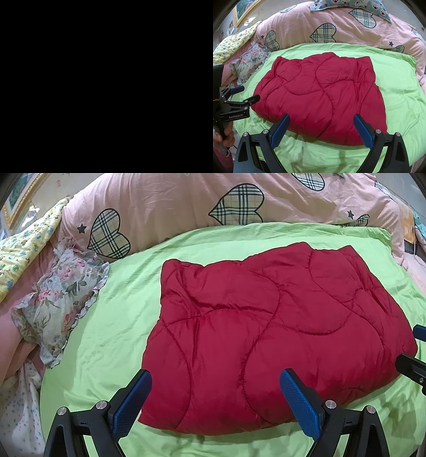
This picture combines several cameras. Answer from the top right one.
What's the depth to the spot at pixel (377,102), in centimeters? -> 15.6
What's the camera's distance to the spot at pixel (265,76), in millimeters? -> 293
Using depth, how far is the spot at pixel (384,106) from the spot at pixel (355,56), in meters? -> 0.377
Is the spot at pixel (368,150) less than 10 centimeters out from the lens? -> nope
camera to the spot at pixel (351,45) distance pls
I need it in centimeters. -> 47.2
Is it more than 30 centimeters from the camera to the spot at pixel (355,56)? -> yep
